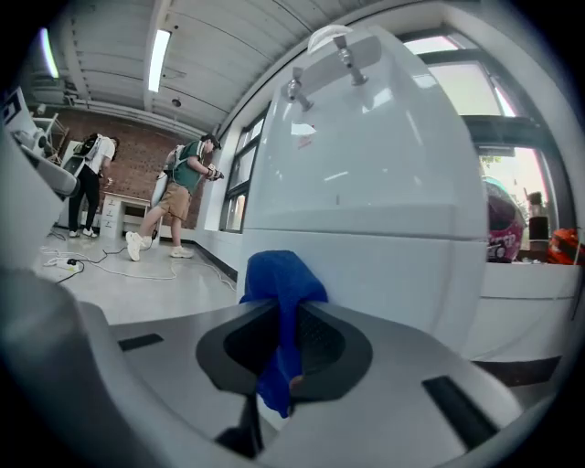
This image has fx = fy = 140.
Distance from camera to pixel 402,218: does it exceed 200 mm? (Y/N) N
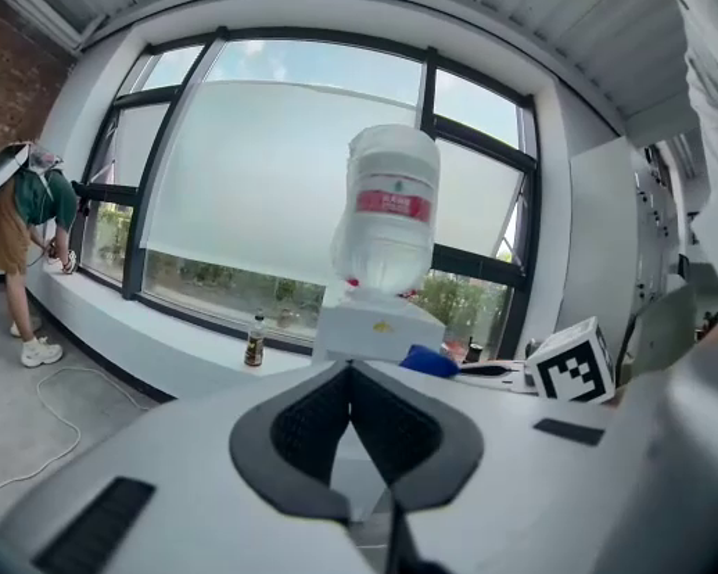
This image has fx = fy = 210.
Distance from camera to pixel 254,131: does it exceed 800 mm? (Y/N) Y
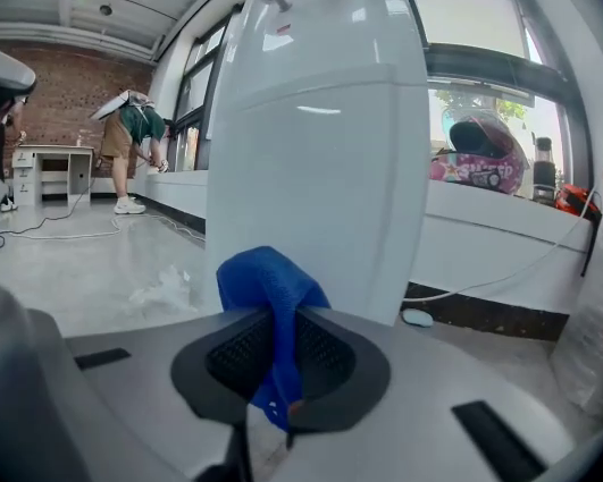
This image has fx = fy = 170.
Distance from camera to pixel 424,263: does it exceed 200 mm? (Y/N) Y
